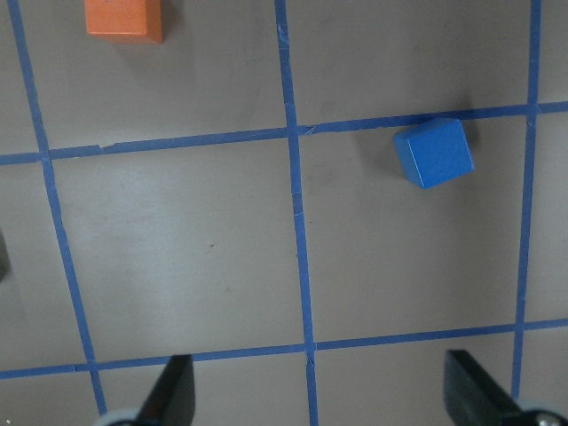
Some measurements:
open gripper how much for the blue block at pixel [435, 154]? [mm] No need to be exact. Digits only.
63
